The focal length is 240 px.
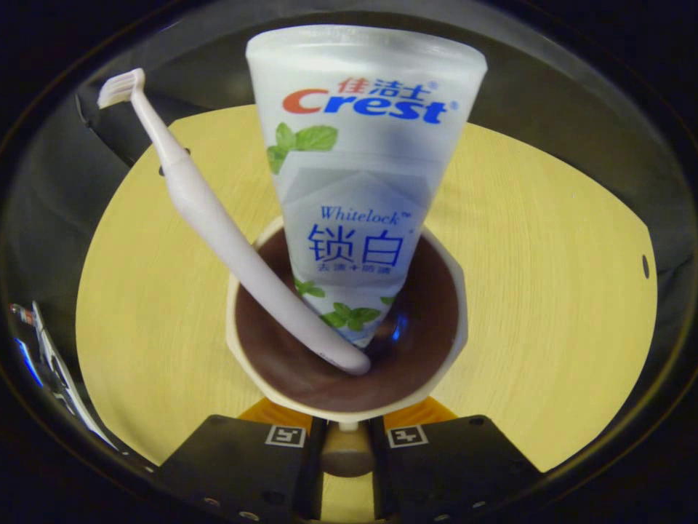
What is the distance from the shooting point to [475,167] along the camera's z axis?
9.45 inches

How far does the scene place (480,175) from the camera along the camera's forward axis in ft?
0.775

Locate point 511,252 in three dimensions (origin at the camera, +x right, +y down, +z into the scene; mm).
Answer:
(167, -15, 206)

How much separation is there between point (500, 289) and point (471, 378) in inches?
3.90

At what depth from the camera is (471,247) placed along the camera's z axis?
0.674 feet

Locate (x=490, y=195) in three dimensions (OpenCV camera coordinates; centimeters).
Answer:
(15.8, -8.9, 22.7)

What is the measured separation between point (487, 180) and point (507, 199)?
33 millimetres

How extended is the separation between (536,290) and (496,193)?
0.129 metres

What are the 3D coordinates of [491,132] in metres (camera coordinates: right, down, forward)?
(0.210, -0.224, 0.261)

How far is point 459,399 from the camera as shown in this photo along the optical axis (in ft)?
0.543

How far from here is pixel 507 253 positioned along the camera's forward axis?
20.6 cm

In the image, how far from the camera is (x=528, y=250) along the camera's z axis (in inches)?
8.18

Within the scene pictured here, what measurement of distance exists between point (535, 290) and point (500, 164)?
185 mm

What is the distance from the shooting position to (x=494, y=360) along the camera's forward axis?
0.578 ft

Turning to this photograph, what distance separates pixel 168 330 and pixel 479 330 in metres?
0.308

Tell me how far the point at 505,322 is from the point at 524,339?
3.5 cm

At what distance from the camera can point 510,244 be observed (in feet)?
0.684

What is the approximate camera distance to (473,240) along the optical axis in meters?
0.208
